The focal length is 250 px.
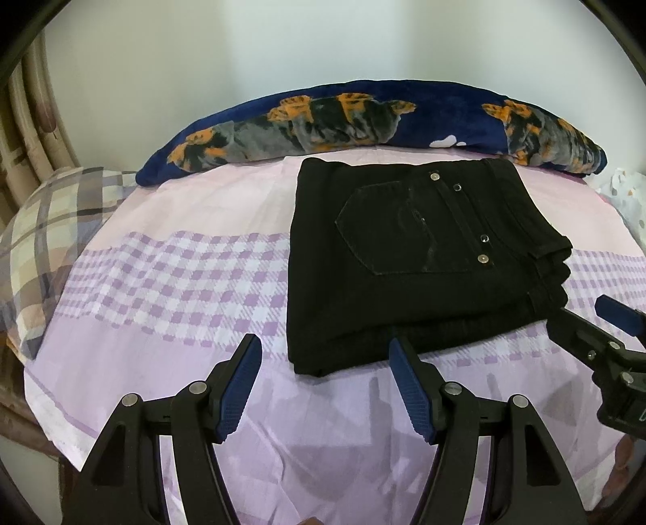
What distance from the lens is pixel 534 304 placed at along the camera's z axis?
0.154 m

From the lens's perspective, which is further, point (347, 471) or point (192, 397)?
point (347, 471)

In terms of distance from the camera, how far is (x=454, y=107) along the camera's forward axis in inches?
11.90

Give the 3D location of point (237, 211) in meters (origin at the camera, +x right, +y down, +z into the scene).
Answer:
(-0.111, -0.079, 0.297)

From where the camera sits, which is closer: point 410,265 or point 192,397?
point 192,397

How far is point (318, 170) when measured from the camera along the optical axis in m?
0.250

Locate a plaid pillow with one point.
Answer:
(45, 238)

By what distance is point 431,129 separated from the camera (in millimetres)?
332

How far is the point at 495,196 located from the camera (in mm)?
200

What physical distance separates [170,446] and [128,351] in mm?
101

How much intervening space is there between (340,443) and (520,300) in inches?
6.73

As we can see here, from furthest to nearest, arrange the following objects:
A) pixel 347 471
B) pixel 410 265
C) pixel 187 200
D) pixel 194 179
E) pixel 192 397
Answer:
pixel 194 179 → pixel 187 200 → pixel 410 265 → pixel 347 471 → pixel 192 397

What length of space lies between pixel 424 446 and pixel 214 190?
1.285 ft

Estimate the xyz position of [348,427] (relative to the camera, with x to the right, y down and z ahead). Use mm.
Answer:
(16, 101, 140)

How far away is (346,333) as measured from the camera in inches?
6.61

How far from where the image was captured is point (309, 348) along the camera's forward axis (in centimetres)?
16.5

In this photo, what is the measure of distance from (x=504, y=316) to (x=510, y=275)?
0.034 m

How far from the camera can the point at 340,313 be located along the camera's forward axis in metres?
0.174
